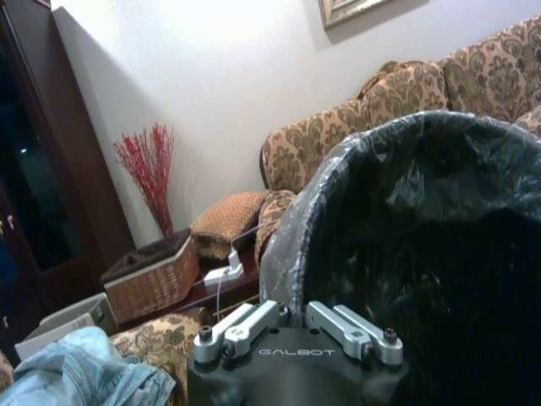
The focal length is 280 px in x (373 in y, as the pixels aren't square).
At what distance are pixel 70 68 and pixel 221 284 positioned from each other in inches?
63.86

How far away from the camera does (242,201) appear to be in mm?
1793

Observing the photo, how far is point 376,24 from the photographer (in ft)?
6.554

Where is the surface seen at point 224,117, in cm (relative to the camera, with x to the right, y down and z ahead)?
(-36.7, -49.8, 204.8)

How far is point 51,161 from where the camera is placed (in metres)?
1.656

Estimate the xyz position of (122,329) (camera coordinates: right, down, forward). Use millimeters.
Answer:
(-794, 482, 1436)

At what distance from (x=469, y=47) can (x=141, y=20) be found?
223.0 cm

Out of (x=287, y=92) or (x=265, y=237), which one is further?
(x=287, y=92)

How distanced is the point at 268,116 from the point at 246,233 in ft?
2.611

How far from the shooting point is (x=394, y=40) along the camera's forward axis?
6.619 ft

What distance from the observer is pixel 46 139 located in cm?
163.3

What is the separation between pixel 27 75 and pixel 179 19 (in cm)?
93.4

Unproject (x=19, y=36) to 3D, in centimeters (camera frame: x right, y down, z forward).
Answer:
(-142.9, -71.7, 155.0)

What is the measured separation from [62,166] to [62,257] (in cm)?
45.7

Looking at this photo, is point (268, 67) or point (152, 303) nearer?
point (152, 303)

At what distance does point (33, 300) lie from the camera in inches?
70.64

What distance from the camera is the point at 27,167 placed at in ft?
5.479

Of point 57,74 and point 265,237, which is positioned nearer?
point 265,237

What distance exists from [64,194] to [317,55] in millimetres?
1820

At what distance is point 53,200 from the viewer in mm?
1715

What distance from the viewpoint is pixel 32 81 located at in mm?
1571
